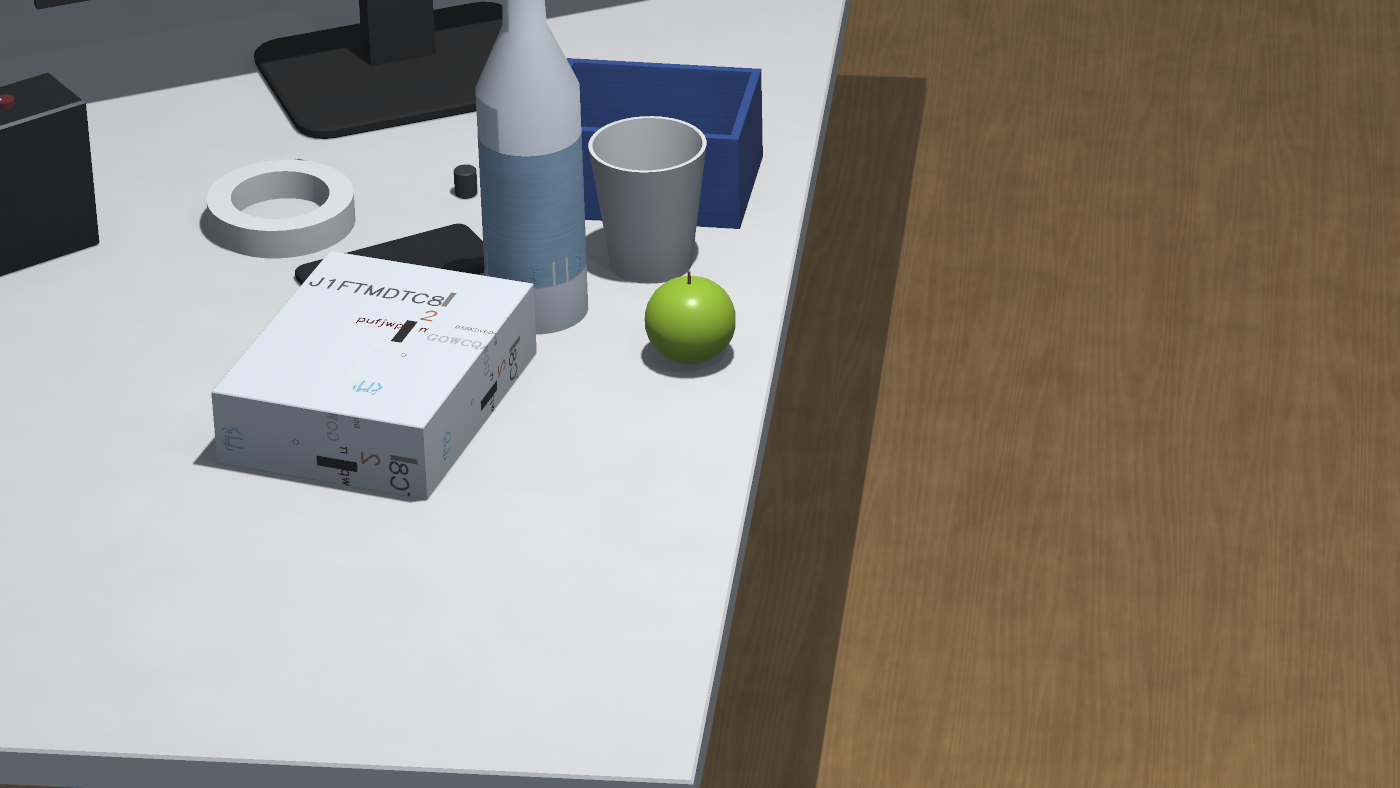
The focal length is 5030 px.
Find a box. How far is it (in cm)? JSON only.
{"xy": [375, 374], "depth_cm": 356.0}
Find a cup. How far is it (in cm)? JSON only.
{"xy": [649, 194], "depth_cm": 373.0}
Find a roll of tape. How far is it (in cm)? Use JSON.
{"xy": [287, 230], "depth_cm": 381.6}
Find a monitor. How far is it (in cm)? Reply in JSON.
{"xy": [378, 66], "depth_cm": 407.3}
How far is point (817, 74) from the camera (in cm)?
406.6
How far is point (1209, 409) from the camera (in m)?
5.311
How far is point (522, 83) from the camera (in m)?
3.622
